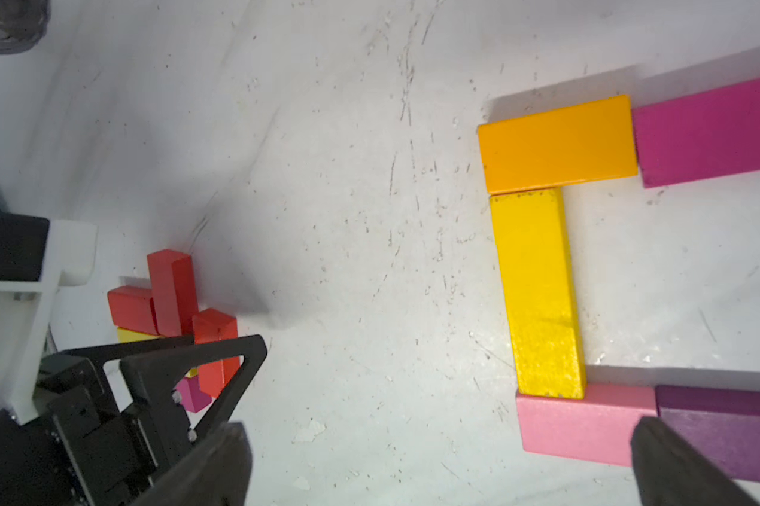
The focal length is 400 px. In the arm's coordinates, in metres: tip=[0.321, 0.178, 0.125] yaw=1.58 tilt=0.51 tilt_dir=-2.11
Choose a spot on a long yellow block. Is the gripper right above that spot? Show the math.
Long yellow block: pixel (529, 229)
Spot straight below the gripper: (532, 294)
Gap right in the picture ≈ -0.003 m
Gap up in the picture ≈ 0.027 m
Picture right, in the arm's axes = (cos(yaw), sin(yaw)) = (cos(1.58), sin(1.58)) = (-0.009, 1.000)
Picture up, in the arm's axes = (-sin(yaw), cos(yaw)) = (-1.000, -0.009)
Move = gap right × picture right + gap up × picture up = -0.003 × (-0.009, 1.000) + 0.027 × (-1.000, -0.009) = (-0.027, -0.003) m
New position = tip + move = (0.321, 0.178) + (-0.027, -0.003) = (0.294, 0.175) m
Distance to move = √((-0.027)² + (-0.003)²) = 0.027 m
Lined up (within 0.02 m)? 0.027 ≥ 0.02, so no
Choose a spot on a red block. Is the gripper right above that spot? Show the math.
Red block: pixel (170, 267)
Spot straight below the gripper: (532, 294)
Gap right in the picture ≈ -0.257 m
Gap up in the picture ≈ -0.028 m, after correcting for the viewing angle (in raw pixels, the point is above the landing spot)
Picture right, in the arm's axes = (cos(yaw), sin(yaw)) = (cos(1.58), sin(1.58)) = (-0.009, 1.000)
Picture up, in the arm's axes = (-sin(yaw), cos(yaw)) = (-1.000, -0.009)
Move = gap right × picture right + gap up × picture up = -0.257 × (-0.009, 1.000) + (-0.028) × (-1.000, -0.009) = (0.030, -0.257) m
New position = tip + move = (0.321, 0.178) + (0.030, -0.257) = (0.351, -0.079) m
Distance to move = √(0.030² + (-0.257)²) = 0.259 m
Lined up (within 0.02 m)? 0.259 ≥ 0.02, so no
